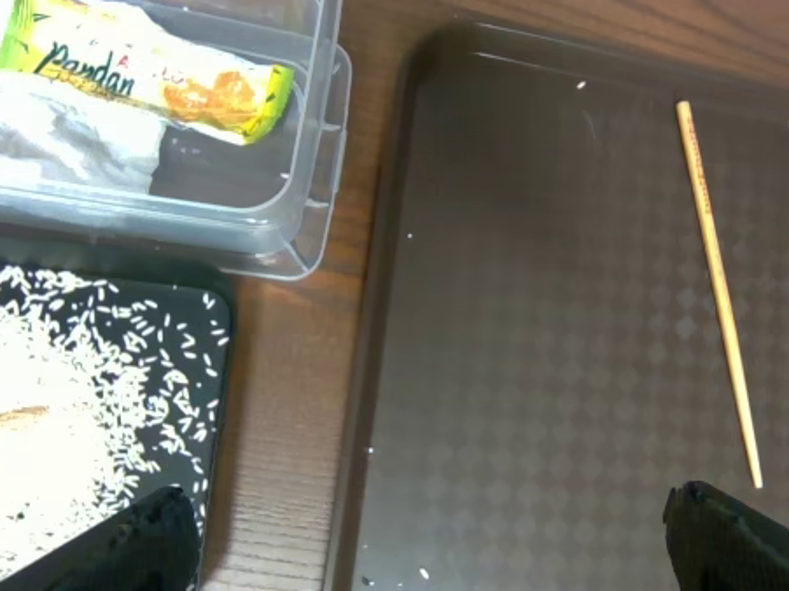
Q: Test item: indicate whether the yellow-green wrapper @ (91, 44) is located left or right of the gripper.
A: Left.
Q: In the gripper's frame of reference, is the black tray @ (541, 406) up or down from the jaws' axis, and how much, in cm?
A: 11.8 cm down.
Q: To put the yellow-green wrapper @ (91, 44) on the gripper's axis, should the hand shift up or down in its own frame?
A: Up.
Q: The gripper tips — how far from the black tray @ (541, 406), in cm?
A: 23.9 cm.
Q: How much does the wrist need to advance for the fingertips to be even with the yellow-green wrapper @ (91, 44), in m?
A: 0.247 m.
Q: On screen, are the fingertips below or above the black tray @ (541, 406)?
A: Below.
